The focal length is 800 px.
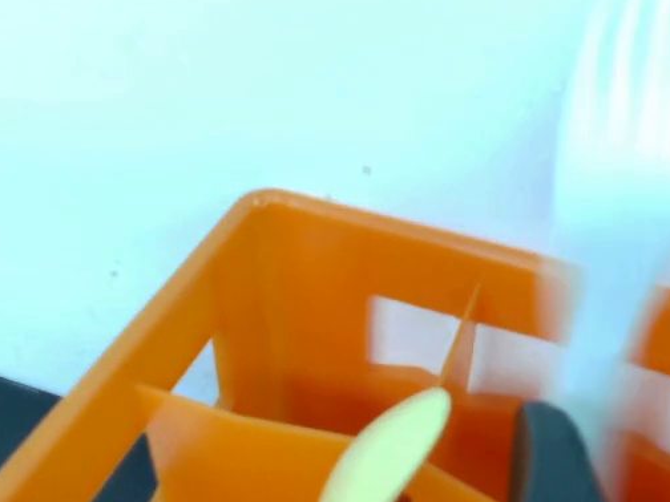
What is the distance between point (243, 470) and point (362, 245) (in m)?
0.08

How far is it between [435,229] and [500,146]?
0.103 ft

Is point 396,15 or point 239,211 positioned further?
point 239,211

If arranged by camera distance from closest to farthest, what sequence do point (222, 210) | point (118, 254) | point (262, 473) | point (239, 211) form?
point (262, 473), point (239, 211), point (222, 210), point (118, 254)

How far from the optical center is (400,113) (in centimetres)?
23.5

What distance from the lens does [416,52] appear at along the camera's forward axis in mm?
221

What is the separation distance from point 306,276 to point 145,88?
0.08 m

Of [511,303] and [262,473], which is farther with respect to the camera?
[511,303]

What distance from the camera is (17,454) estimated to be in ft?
0.58

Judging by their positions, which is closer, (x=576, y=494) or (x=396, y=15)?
(x=576, y=494)

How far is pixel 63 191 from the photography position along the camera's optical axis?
1.017 ft

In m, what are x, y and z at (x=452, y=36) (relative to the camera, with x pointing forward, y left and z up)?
(0.214, -0.031, 0.057)

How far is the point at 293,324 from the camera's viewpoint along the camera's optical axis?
0.28 m

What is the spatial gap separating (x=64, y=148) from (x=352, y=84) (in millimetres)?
120

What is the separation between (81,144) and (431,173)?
5.08 inches

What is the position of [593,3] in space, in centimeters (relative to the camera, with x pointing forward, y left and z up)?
(19.7, -6.3, 6.1)

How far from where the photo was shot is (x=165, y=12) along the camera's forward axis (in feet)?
0.79

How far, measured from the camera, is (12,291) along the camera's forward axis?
36.0 centimetres

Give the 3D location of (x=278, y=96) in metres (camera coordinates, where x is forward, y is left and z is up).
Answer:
(0.247, 0.017, 0.047)

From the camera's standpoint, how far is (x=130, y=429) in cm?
20.0

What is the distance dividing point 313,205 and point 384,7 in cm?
6.5

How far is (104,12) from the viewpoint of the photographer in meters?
0.25

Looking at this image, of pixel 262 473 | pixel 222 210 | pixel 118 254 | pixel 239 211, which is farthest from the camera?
pixel 118 254
